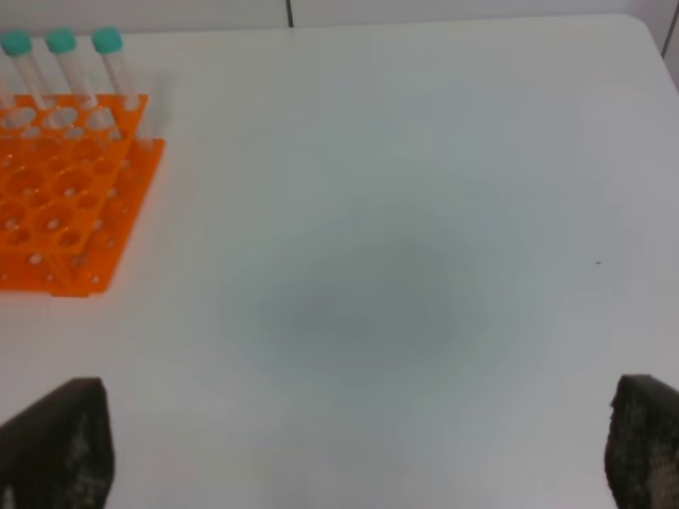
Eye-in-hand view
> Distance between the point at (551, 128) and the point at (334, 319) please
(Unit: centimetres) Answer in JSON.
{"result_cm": 26.5}
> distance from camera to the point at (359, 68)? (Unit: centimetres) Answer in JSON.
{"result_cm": 62.5}
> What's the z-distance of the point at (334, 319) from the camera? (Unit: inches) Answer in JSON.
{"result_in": 17.2}
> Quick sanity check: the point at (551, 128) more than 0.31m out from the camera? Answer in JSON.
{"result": true}
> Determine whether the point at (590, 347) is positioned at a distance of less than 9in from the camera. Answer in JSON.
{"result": false}
